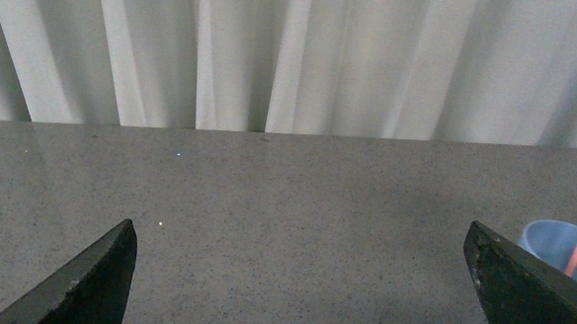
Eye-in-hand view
Prompt: How far are the fingers' ends from the cup?
1. 36.7 cm 2. 8.7 cm 3. 4.3 cm 4. 17.9 cm
Response: 1

